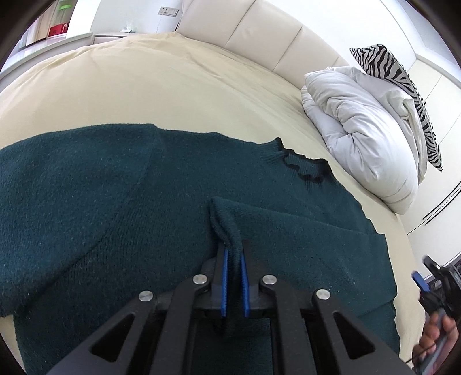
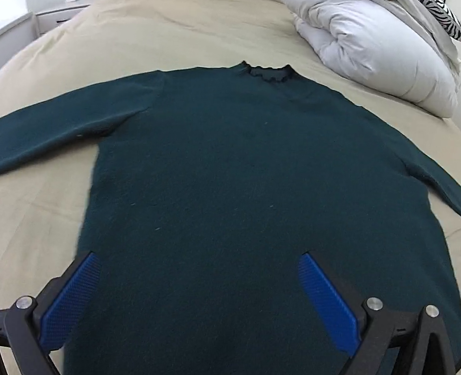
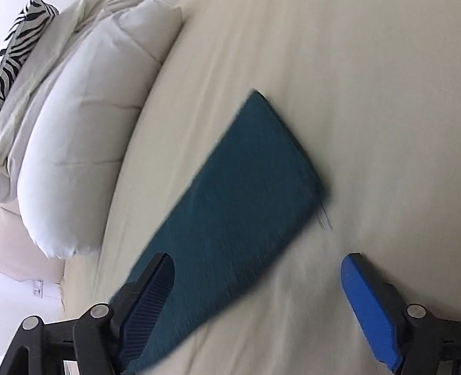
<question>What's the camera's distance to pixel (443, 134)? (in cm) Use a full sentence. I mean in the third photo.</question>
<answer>In camera coordinates, pixel (443, 134) has a depth of 8.6 centimetres.</answer>
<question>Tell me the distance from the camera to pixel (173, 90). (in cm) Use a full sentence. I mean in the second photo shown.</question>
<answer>Relative to the camera, pixel (173, 90) sits at a depth of 29.9 centimetres.</answer>
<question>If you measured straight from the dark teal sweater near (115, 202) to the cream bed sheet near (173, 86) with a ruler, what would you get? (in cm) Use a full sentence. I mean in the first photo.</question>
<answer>Measured point to point, the dark teal sweater near (115, 202) and the cream bed sheet near (173, 86) are 20.9 centimetres apart.</answer>
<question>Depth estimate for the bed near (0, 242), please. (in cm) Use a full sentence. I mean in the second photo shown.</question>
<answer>Along the camera's viewing axis, the bed near (0, 242) is 12.9 centimetres out.</answer>
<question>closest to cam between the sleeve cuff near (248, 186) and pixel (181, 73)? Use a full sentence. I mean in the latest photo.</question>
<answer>Between the sleeve cuff near (248, 186) and pixel (181, 73), the lens is nearest to the sleeve cuff near (248, 186).</answer>
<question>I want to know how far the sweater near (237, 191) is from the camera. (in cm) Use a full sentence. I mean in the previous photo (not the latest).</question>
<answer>Along the camera's viewing axis, the sweater near (237, 191) is 22.1 centimetres out.</answer>
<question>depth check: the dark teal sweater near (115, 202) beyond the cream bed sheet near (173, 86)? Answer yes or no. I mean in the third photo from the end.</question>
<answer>No.</answer>
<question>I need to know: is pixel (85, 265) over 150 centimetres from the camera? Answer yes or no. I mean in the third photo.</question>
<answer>No.</answer>
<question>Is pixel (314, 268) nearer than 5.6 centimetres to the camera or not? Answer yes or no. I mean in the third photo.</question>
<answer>No.</answer>
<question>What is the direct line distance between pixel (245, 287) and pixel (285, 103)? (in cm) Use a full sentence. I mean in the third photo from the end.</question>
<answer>The distance separating pixel (245, 287) and pixel (285, 103) is roughly 64.3 centimetres.</answer>
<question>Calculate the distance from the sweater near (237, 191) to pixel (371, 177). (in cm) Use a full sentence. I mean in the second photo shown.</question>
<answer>Taking depth into account, the sweater near (237, 191) and pixel (371, 177) are 20.0 centimetres apart.</answer>
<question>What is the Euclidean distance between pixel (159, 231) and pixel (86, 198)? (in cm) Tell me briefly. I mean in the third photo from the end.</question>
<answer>Straight-line distance, pixel (159, 231) to pixel (86, 198): 5.0 centimetres.</answer>
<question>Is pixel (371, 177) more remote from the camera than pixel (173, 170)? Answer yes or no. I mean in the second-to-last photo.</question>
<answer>Yes.</answer>
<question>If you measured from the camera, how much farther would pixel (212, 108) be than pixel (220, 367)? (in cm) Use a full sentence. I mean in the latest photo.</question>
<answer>With pixel (220, 367) set to zero depth, pixel (212, 108) sits at 11.0 centimetres.</answer>
